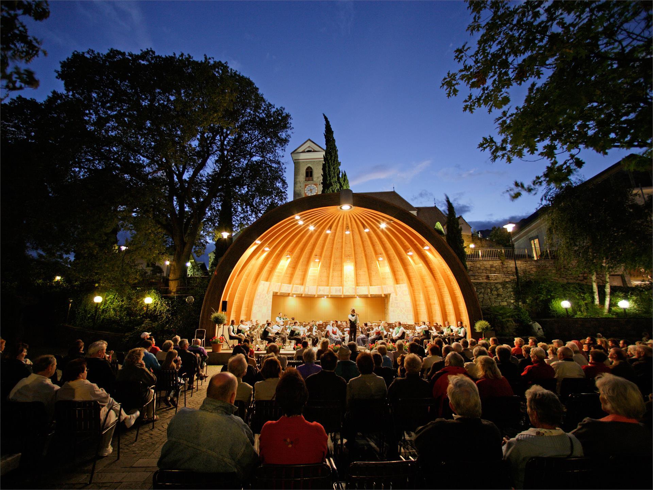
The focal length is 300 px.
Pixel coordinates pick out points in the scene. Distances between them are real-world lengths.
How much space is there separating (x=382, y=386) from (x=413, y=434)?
5.95ft

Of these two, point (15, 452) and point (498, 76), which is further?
point (498, 76)

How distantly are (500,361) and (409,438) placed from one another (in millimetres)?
1752

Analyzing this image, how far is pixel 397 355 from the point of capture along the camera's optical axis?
20.2 ft

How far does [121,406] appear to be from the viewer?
11.4 ft

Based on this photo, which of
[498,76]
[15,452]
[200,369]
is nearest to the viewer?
[15,452]

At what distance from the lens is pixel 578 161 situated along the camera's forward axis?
443cm

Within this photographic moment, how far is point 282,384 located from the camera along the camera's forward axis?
212 cm

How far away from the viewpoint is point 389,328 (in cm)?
1445

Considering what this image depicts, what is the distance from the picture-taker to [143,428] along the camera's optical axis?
4.28m

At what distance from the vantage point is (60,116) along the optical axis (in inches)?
448

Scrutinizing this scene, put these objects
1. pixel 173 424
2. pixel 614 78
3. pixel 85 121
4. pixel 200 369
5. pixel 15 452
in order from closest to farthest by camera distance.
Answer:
pixel 173 424
pixel 15 452
pixel 614 78
pixel 200 369
pixel 85 121

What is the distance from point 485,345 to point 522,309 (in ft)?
31.2

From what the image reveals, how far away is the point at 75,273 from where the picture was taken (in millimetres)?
11352

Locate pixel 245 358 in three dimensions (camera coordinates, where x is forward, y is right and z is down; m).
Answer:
(3.44, -0.95, 1.31)

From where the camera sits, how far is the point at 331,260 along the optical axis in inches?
661

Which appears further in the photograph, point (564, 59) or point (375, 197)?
point (375, 197)

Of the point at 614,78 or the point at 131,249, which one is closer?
the point at 614,78

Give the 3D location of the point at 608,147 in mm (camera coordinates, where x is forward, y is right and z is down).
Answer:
(4070, 3870, -1343)

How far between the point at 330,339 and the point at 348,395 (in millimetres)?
9442

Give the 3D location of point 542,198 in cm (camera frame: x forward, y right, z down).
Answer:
(1403, 1023, -221)

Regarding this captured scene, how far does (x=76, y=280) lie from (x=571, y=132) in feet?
55.6

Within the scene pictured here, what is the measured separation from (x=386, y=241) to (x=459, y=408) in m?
13.6
